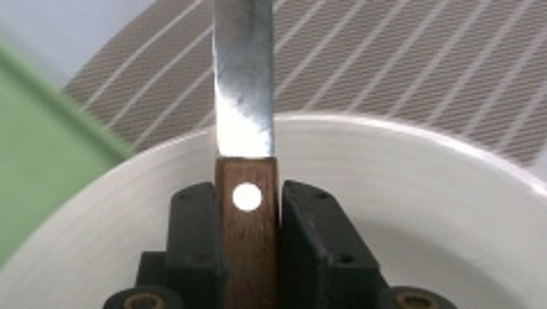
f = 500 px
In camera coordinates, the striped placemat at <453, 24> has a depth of 8.7 inches.
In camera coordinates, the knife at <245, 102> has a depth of 3.9 inches.
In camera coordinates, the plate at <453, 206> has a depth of 6.1 inches.
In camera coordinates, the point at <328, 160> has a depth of 6.1 inches.
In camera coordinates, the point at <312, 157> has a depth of 6.1 inches.
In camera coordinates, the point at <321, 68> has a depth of 8.1 inches.
